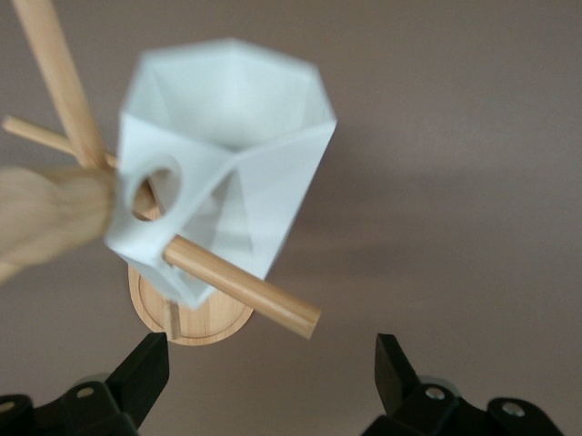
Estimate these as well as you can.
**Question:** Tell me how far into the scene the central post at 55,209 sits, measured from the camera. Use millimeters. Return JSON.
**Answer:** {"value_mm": 92}

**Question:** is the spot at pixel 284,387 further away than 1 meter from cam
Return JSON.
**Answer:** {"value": false}

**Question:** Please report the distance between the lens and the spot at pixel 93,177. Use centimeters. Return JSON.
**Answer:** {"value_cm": 11.7}

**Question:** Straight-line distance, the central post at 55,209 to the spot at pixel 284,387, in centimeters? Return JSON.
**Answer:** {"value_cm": 39.7}

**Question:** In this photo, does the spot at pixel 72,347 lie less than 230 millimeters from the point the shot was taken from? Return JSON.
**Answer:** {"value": false}

